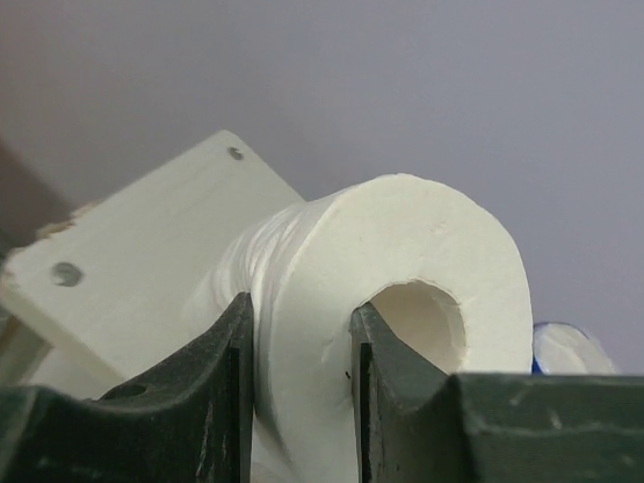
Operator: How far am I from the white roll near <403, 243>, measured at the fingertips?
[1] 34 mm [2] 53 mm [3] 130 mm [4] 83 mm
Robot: [1]
